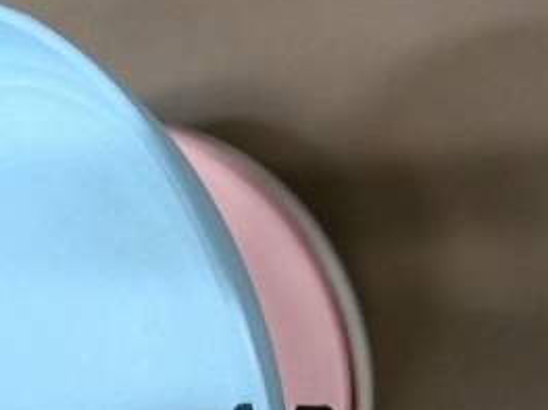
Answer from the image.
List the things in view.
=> Stacked round dishes, brown surface
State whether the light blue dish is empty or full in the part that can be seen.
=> The visible part of the light blue dish is empty.
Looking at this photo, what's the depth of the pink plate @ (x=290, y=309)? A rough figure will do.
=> 29 centimetres
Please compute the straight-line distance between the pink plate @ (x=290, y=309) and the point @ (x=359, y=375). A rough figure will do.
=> 4 centimetres
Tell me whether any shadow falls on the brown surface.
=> Yes, there are shadows on the brown surface.
